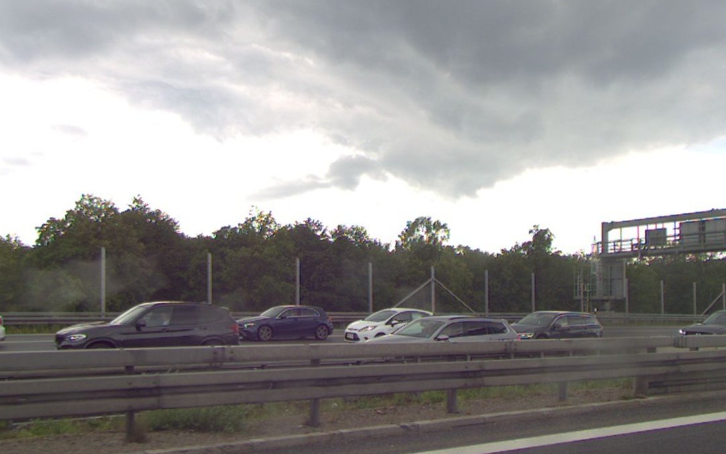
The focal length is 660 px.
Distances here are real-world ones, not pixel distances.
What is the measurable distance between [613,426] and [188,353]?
4.89m

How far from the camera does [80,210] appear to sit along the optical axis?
208 ft

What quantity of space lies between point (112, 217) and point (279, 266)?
17.6 metres

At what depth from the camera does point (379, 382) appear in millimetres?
7220

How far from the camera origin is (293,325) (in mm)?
27188

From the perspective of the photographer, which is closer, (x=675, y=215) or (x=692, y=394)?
(x=692, y=394)

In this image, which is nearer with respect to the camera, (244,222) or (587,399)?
(587,399)

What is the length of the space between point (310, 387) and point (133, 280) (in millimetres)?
64988

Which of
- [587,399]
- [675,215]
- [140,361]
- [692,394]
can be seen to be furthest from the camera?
[675,215]

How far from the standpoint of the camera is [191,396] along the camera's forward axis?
6.01m

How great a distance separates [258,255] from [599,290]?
106ft

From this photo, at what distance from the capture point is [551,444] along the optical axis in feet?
22.9

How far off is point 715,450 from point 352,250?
7355 cm

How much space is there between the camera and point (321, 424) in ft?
23.1

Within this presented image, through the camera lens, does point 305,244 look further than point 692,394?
Yes

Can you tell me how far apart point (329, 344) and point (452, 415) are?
1674 mm

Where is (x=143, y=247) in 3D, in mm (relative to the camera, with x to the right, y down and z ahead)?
(-23287, 2068, 68687)

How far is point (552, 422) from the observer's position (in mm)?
7563

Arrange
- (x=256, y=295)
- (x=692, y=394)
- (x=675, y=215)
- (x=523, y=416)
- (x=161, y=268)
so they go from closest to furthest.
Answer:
(x=523, y=416)
(x=692, y=394)
(x=675, y=215)
(x=256, y=295)
(x=161, y=268)

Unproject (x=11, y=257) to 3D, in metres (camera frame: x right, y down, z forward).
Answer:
(-32.79, 2.59, 59.37)

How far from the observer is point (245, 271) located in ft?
225

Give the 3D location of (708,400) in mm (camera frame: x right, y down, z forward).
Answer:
(4931, 2414, 9840)

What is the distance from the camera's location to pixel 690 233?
2055 inches
